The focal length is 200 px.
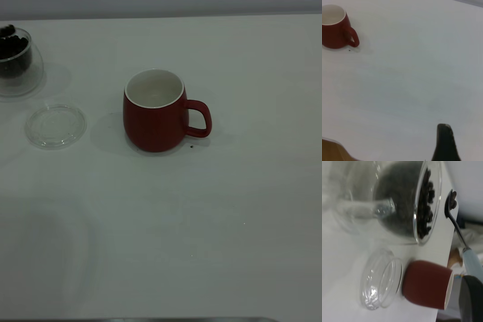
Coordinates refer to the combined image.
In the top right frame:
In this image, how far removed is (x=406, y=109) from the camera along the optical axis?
496 mm

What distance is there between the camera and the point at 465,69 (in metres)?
0.57

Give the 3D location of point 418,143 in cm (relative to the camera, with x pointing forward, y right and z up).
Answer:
(45.4, 3.5, -14.1)

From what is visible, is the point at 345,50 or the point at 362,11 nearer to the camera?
the point at 345,50

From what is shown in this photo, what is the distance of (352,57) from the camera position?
1.855 feet

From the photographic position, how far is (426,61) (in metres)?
0.57

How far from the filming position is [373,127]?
469 mm

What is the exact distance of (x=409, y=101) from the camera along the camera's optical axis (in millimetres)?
507

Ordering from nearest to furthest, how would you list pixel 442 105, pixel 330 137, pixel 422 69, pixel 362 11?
1. pixel 330 137
2. pixel 442 105
3. pixel 422 69
4. pixel 362 11

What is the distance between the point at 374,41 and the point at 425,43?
0.15 metres

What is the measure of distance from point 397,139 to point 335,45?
0.30 meters

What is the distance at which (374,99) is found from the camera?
1.655 feet

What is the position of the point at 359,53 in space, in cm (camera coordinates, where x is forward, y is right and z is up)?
(57.4, -11.9, 7.5)

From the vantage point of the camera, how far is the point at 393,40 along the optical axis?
1.990 ft

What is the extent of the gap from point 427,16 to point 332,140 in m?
0.47

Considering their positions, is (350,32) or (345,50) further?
(345,50)

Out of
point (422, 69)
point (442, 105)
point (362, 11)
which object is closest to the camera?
point (442, 105)

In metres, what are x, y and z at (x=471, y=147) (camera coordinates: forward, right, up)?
(0.456, 0.156, -0.151)

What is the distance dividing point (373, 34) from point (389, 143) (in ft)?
1.07

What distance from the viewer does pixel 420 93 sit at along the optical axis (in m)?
0.52

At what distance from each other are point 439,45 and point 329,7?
31.7 centimetres

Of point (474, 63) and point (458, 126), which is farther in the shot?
point (474, 63)

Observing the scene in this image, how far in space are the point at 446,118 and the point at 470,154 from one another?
9.2 cm
